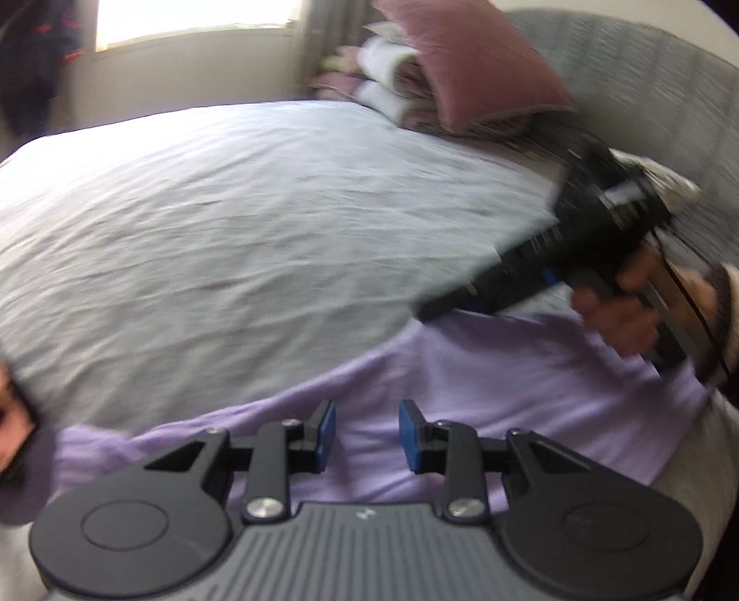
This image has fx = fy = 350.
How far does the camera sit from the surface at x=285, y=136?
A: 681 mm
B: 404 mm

A

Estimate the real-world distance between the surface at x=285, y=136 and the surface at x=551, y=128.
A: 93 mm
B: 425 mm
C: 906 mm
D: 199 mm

C

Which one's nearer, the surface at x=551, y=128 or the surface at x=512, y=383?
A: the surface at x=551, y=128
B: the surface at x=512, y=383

B

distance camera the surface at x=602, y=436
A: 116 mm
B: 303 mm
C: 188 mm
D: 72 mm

C

